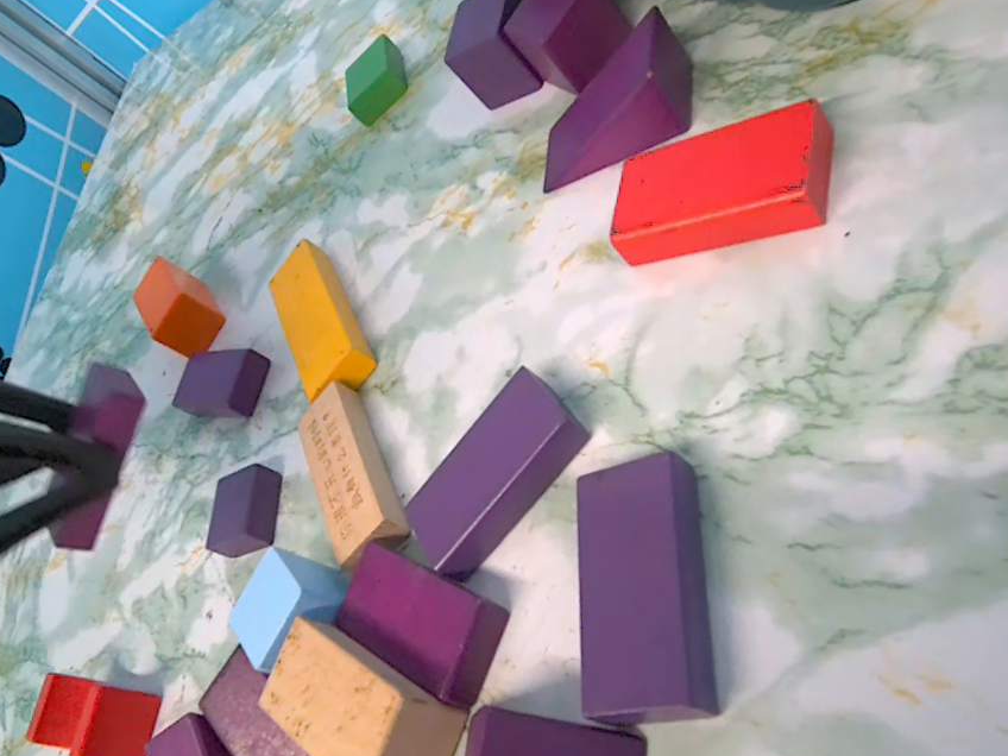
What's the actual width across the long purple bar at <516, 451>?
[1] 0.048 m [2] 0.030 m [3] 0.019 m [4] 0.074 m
[2]

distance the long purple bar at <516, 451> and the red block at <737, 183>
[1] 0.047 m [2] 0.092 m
[2]

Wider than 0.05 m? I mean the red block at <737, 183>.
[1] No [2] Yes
[1]

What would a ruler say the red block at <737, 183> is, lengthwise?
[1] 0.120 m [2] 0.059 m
[2]

